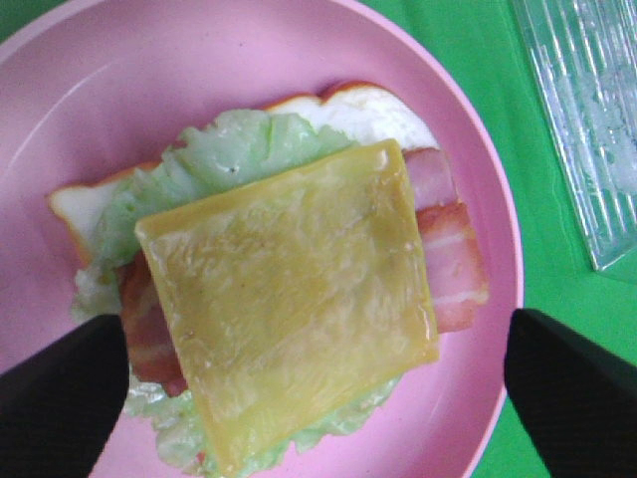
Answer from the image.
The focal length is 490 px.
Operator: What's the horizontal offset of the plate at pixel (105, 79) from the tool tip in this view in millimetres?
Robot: left 64
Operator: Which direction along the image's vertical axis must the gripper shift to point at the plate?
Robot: up
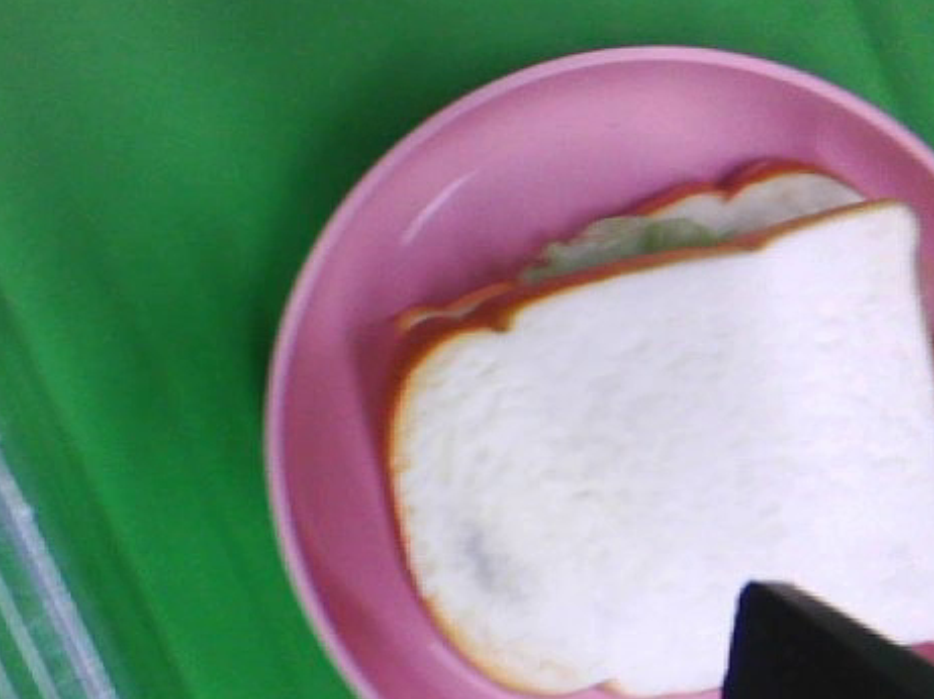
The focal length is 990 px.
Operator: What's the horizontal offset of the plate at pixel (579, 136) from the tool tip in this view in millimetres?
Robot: right 70
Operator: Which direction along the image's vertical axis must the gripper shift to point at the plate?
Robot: up
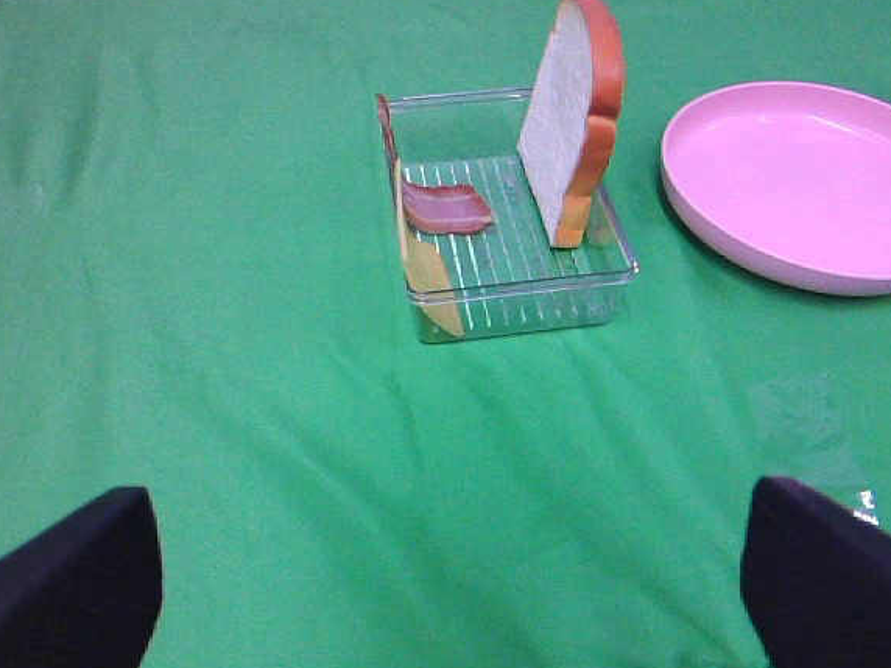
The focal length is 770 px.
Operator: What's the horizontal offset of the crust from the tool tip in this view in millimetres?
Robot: right 91
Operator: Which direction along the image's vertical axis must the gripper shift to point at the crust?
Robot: up
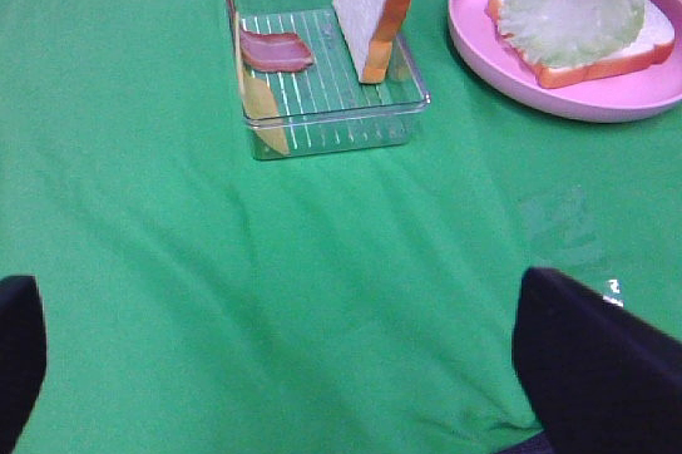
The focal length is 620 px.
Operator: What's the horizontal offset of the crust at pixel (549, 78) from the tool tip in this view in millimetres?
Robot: right 221
